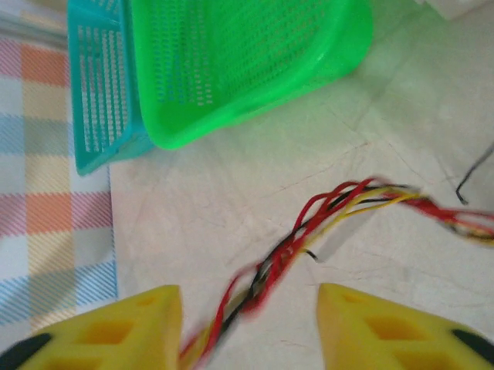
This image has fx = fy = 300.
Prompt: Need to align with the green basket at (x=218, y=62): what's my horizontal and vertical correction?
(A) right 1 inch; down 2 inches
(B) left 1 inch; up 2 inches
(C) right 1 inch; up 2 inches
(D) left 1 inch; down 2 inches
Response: (B) left 1 inch; up 2 inches

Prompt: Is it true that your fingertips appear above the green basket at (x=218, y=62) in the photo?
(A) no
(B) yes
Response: (A) no

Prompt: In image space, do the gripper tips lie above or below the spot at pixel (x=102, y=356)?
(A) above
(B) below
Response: (A) above

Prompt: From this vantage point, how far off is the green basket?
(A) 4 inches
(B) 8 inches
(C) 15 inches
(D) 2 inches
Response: (C) 15 inches

